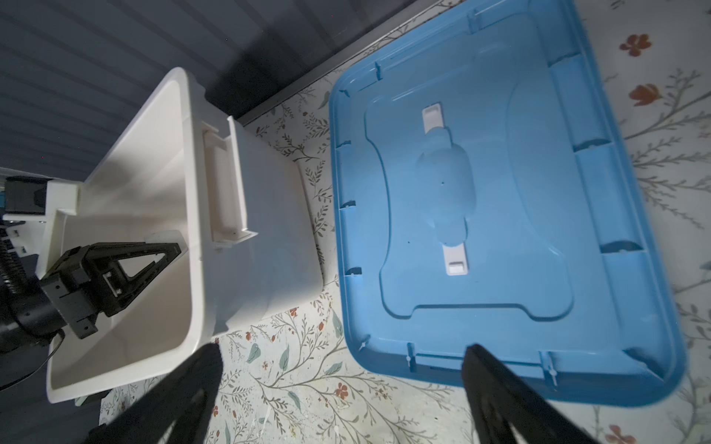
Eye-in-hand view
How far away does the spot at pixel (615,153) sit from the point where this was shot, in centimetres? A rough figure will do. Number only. 18
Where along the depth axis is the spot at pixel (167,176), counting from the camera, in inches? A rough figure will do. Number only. 13
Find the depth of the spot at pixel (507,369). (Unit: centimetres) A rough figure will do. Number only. 8
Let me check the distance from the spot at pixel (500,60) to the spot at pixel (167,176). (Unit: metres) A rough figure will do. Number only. 0.41
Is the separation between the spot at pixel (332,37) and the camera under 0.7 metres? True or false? True
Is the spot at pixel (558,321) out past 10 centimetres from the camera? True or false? True
